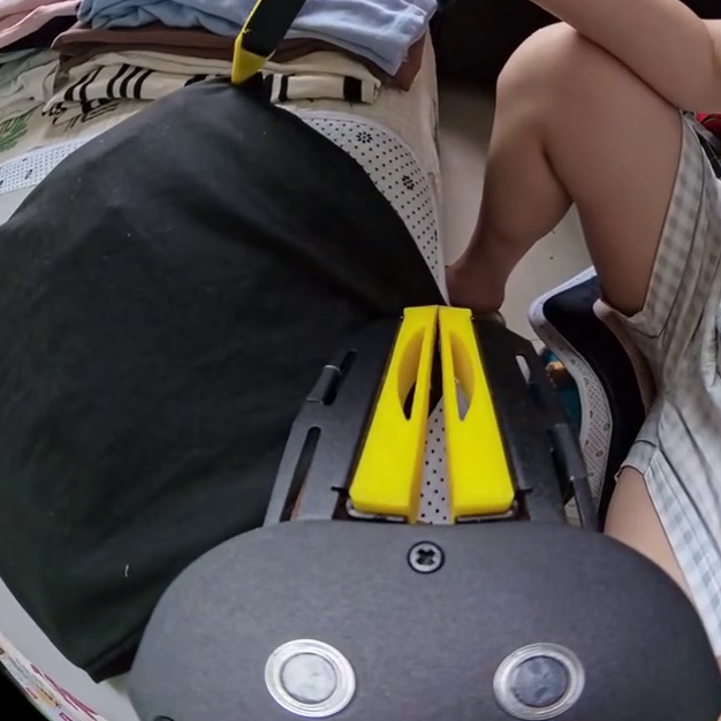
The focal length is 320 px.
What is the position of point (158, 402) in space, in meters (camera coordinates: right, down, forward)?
(-0.090, 0.021, 0.132)

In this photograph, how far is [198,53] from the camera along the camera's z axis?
0.188 m

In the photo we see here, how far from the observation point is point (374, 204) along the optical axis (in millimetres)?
157

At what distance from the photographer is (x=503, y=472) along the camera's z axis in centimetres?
6.5

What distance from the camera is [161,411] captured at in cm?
13.2

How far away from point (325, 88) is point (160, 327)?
205 millimetres

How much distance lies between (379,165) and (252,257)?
0.105 m

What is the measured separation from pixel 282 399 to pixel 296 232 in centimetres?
7.6

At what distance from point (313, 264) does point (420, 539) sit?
125mm

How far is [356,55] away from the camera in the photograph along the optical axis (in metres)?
0.183

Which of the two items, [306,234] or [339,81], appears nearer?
[306,234]

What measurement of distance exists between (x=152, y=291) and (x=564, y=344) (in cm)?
49.8

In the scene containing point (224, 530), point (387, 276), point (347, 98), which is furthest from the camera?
point (347, 98)

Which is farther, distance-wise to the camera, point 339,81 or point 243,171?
point 339,81

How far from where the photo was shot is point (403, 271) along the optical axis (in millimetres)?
162

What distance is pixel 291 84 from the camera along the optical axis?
193mm

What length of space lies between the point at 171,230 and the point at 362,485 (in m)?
0.139

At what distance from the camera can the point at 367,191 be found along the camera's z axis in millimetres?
157

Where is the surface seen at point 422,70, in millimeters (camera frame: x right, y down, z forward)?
(46, -285, 232)

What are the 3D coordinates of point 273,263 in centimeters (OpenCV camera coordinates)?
(-4.2, -4.3, 14.4)

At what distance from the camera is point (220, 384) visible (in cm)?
13.7

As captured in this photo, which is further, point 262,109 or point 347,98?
point 347,98

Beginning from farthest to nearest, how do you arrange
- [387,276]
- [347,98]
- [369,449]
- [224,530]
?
[347,98] > [387,276] > [224,530] > [369,449]
